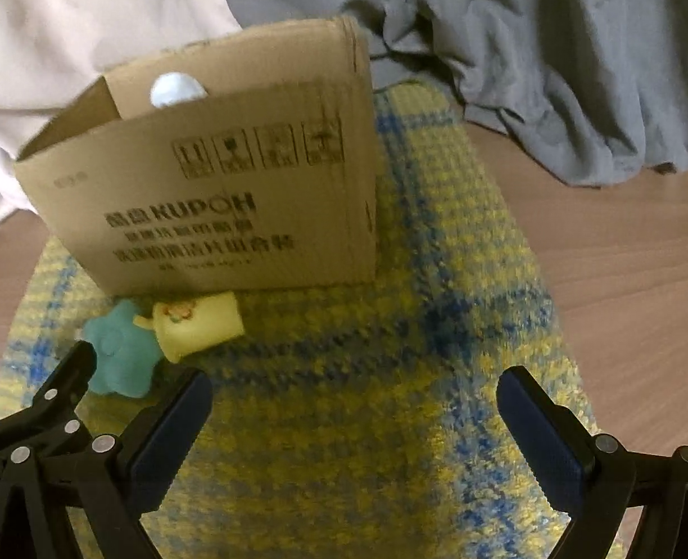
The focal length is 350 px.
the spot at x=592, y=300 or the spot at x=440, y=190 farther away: the spot at x=440, y=190
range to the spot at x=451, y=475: 16.5cm
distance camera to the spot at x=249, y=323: 23.6cm
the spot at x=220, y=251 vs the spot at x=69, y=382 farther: the spot at x=220, y=251
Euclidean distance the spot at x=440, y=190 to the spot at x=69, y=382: 31.0cm
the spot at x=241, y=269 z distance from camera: 22.6cm
